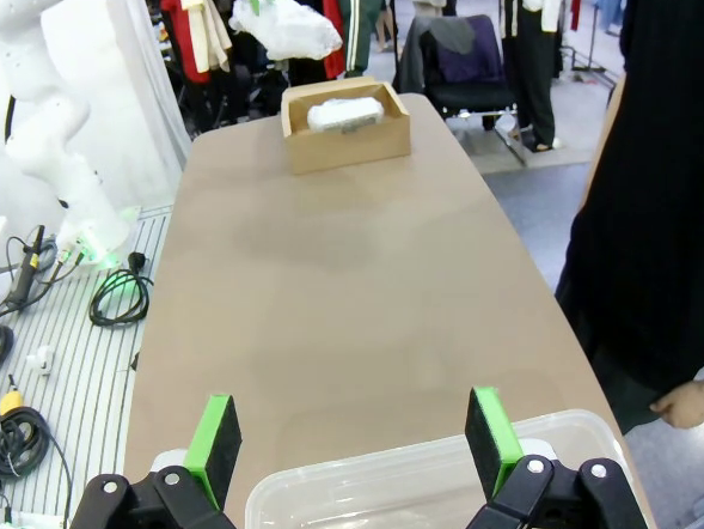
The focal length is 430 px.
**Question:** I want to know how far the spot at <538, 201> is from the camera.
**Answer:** The camera is 2.12m from the spot at <538, 201>.

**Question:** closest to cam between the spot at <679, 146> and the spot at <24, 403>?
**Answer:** The spot at <679, 146> is nearer the lens.

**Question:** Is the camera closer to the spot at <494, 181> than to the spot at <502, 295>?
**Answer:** No

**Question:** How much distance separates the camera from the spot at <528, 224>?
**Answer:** It's roughly 2.00m from the lens.

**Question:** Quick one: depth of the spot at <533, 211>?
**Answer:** 2.07m from the camera.

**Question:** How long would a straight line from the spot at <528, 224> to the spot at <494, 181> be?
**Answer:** Somewhere around 0.38m.

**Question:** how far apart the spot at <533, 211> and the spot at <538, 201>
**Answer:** Straight line: 0.10m.

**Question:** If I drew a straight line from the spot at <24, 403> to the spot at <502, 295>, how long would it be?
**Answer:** Estimated: 0.90m.

